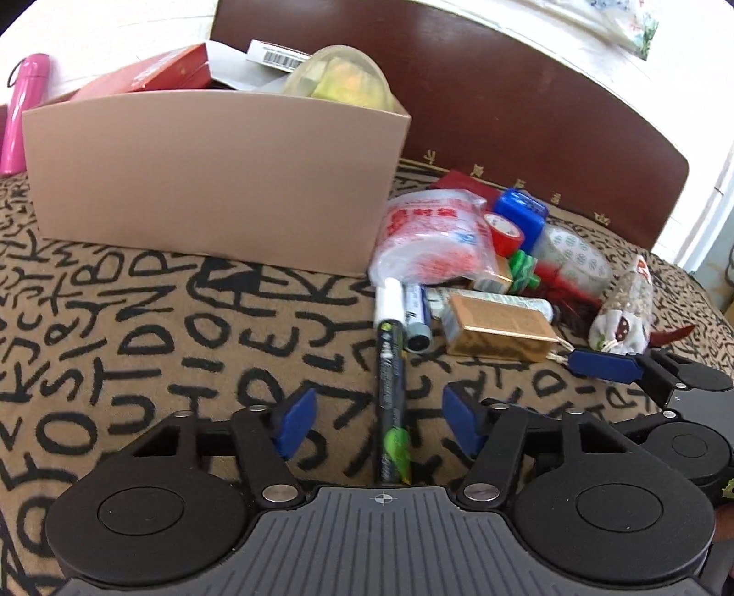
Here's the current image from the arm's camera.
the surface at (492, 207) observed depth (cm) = 34.3
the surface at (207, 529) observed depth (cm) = 4.6
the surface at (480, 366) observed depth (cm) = 21.0
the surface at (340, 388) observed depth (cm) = 17.5
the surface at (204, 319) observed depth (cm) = 18.5
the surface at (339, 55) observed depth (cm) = 17.6
